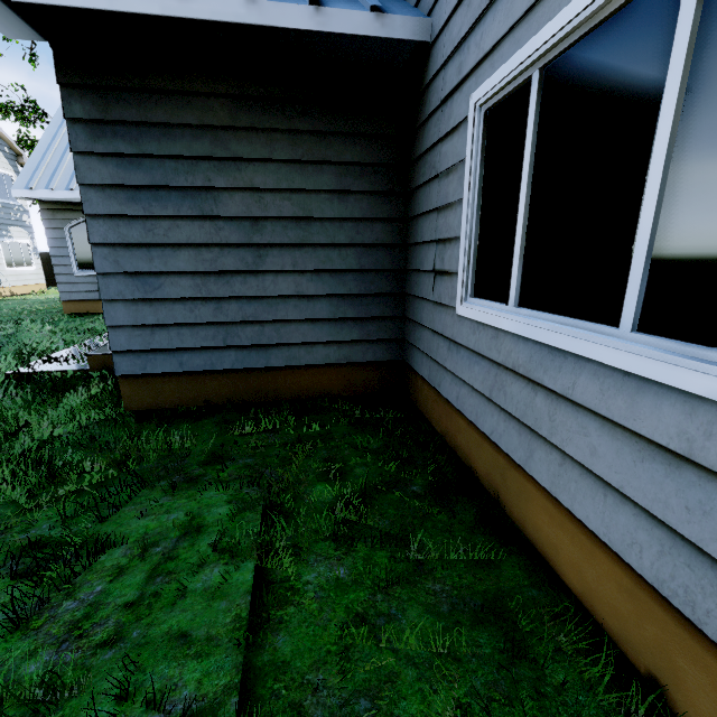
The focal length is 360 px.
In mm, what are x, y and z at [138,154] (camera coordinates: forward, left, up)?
(3145, 1931, 1793)

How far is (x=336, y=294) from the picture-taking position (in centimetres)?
376

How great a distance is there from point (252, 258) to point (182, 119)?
127cm

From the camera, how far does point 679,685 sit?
1200mm

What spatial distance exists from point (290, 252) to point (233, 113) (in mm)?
1259

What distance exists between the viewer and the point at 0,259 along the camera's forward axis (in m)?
16.0

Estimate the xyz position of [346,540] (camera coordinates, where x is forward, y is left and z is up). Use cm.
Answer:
(207, 7, -105)

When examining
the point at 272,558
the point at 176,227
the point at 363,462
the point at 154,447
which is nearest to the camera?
the point at 272,558

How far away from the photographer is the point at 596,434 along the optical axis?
1.46m

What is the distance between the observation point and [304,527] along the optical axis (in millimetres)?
2182

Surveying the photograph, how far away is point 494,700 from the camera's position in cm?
131

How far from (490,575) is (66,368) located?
5.63m

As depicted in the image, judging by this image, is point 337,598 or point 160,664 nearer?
point 160,664

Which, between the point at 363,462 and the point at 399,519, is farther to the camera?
the point at 363,462

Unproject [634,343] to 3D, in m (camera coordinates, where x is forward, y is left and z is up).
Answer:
(1.29, -0.99, 0.05)

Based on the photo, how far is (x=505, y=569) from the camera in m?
1.87

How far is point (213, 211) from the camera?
3348 millimetres

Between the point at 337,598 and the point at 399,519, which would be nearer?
the point at 337,598

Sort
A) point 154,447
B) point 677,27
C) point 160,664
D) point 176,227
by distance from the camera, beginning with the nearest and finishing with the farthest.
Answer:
point 677,27 → point 160,664 → point 154,447 → point 176,227

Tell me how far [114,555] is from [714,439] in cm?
269

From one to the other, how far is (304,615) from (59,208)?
1275cm

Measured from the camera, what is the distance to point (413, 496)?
2.44 m

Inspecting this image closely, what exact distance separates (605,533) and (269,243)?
334 centimetres
